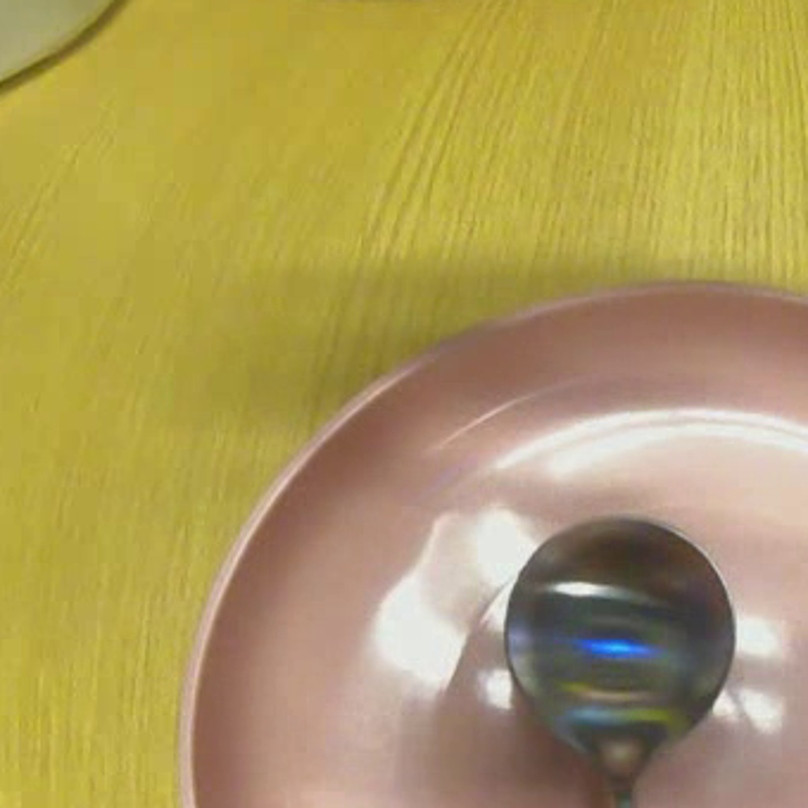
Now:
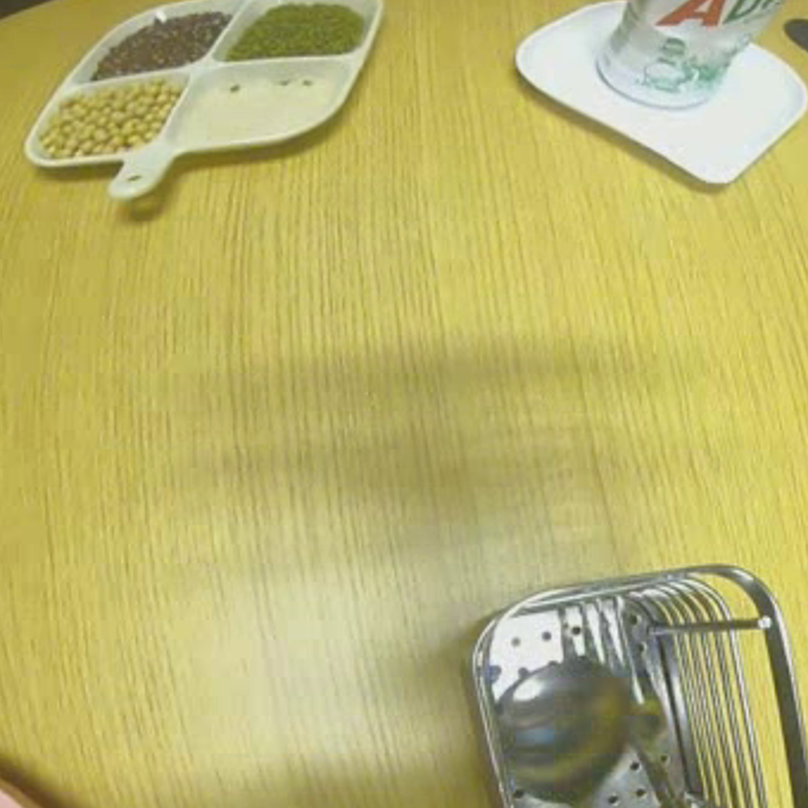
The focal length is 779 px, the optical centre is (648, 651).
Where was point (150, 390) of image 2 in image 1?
out of view
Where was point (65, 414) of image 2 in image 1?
out of view
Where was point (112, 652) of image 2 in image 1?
out of view
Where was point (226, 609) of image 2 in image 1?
out of view
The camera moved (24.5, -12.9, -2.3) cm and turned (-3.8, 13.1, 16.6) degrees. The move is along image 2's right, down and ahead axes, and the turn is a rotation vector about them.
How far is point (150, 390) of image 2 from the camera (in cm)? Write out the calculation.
In image 1: out of view, so can't triangulate
Depth by eye ≈ 23.2 cm
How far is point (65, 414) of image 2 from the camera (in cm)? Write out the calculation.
In image 1: out of view, so can't triangulate
Depth by eye ≈ 22.0 cm
